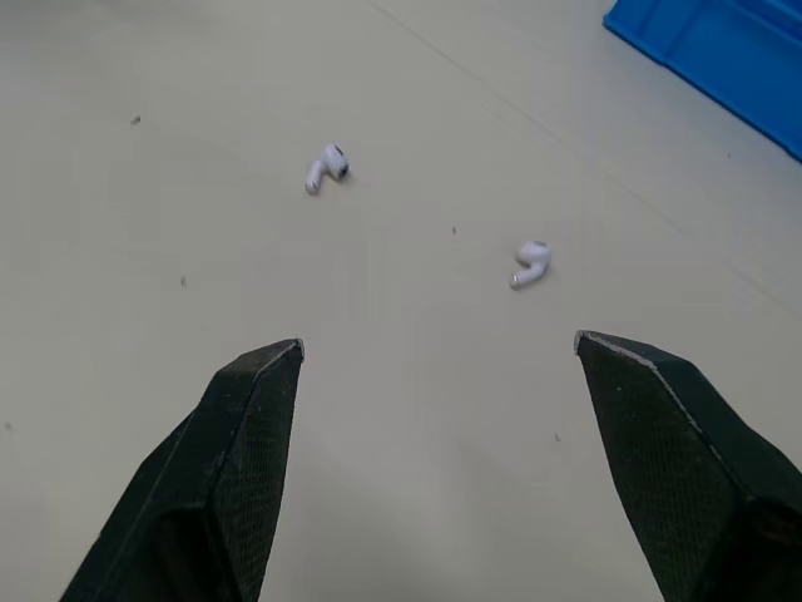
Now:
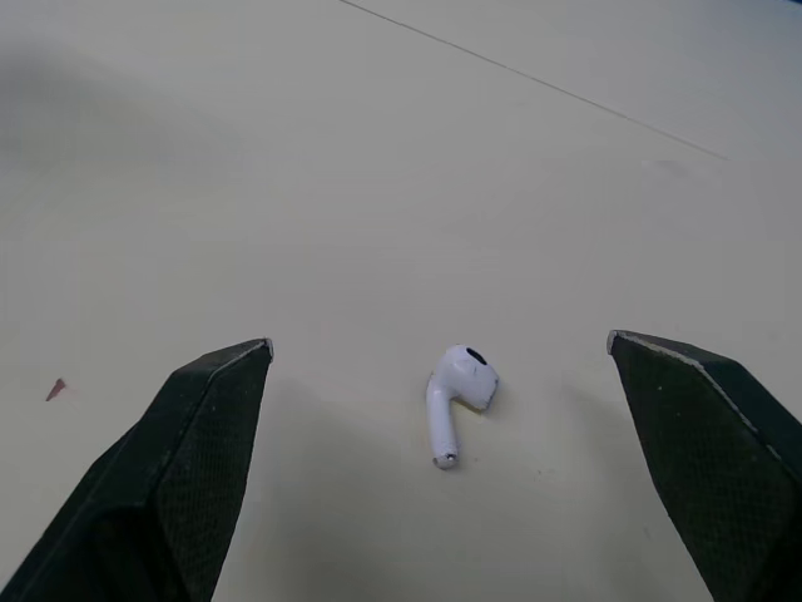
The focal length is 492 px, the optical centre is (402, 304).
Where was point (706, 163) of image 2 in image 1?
[575, 148]
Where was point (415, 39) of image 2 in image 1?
[415, 28]
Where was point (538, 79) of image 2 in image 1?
[488, 74]
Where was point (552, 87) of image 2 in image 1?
[496, 80]
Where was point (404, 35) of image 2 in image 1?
[408, 24]
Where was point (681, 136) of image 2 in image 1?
[568, 129]
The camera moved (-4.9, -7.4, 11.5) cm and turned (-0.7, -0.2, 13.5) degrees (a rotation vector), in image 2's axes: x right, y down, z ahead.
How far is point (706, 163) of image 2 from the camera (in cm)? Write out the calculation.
Match in image 1: (575, 148)
Lens distortion: small
Corrected for the turn = (575, 148) rotated by (0.7, 0.2, -13.5) degrees = (536, 105)
Shift in x = 536 − 706 = -170 px
Pixels from centre = 536 − 402 = 134 px
Depth = (focal length × move right − pixels from centre × move ahead) / shift = (492 × (-4.9) − 134 × 11.5) / (-170) = (-2410.8 − 1541) / (-170) = -3951.8 / (-170) = 23.2 cm
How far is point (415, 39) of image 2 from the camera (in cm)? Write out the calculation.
Match in image 1: (415, 28)
Lens distortion: small
Corrected for the turn = (415, 28) rotated by (0.7, 0.2, -13.5) degrees = (351, 25)
Shift in x = 351 − 415 = -64 px
Pixels from centre = 351 − 402 = -51 px
Depth = (focal length × move right − pixels from centre × move ahead) / shift = (492 × (-4.9) − (-51) × 11.5) / (-64) = (-2410.8 − (-586.5)) / (-64) = -1824.3 / (-64) = 28.5 cm
